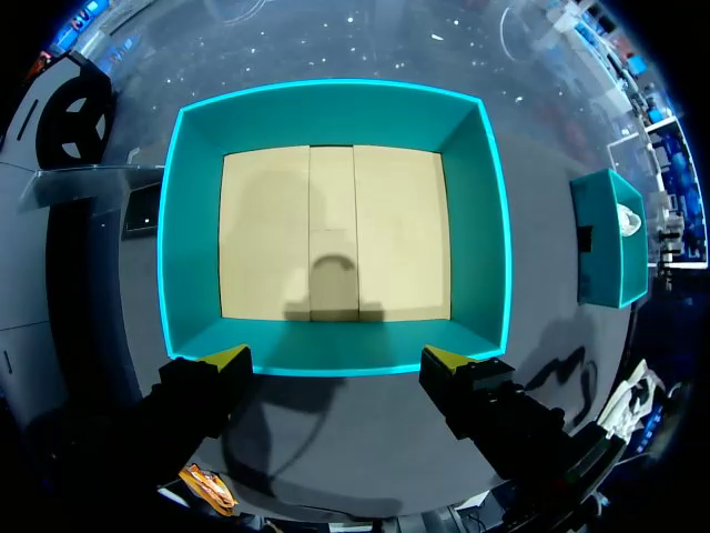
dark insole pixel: Not in this picture.
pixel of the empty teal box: x=333, y=100
